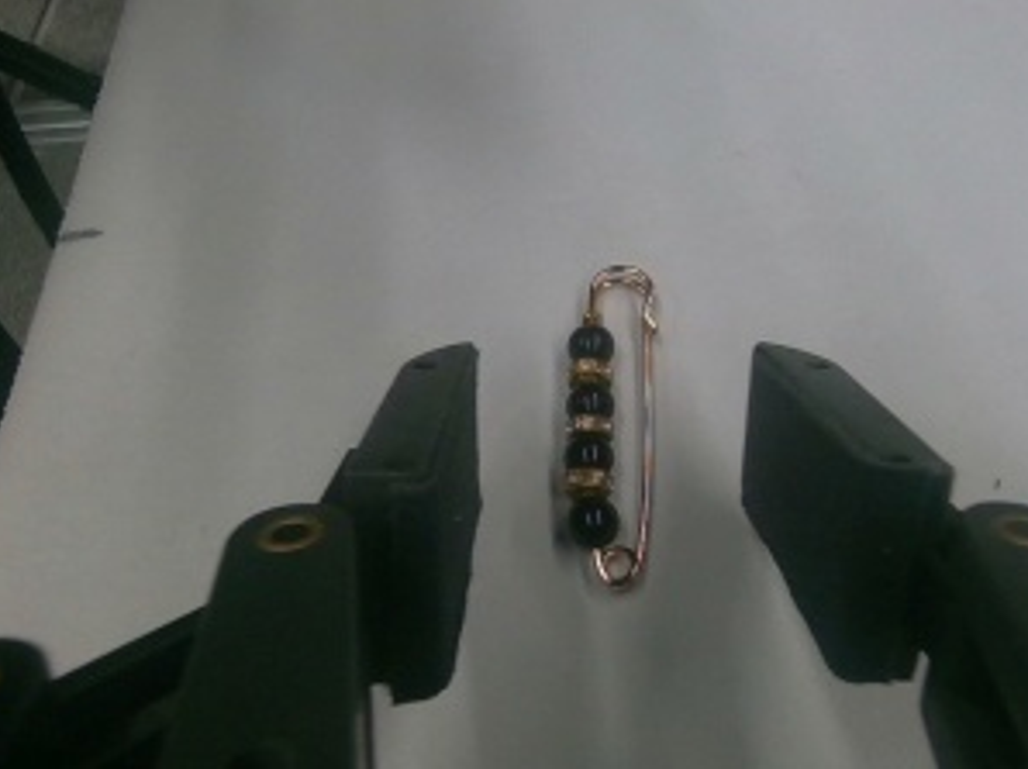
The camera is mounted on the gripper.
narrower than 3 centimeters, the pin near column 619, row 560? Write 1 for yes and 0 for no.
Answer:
1
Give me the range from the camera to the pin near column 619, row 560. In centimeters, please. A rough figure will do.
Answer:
Somewhere near 11 centimeters.
